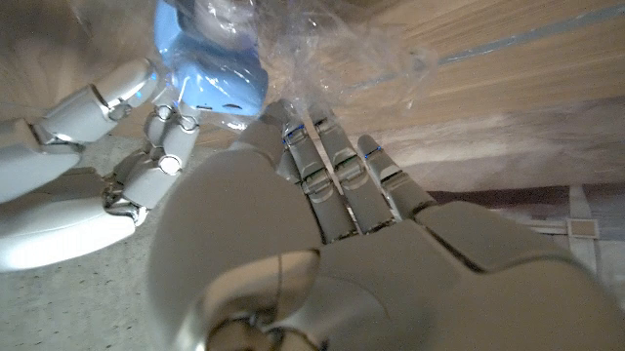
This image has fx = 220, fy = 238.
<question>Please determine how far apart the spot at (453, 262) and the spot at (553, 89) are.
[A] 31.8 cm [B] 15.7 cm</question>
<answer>A</answer>
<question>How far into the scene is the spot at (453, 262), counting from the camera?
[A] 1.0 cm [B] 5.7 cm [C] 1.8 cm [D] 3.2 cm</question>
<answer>B</answer>
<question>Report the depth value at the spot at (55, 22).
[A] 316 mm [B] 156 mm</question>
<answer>B</answer>
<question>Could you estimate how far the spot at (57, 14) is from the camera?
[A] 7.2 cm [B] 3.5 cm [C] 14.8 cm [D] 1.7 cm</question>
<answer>C</answer>
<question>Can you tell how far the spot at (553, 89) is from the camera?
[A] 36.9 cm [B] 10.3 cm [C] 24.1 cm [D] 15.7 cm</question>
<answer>C</answer>
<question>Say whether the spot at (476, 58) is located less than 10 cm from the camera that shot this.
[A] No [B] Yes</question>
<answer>A</answer>
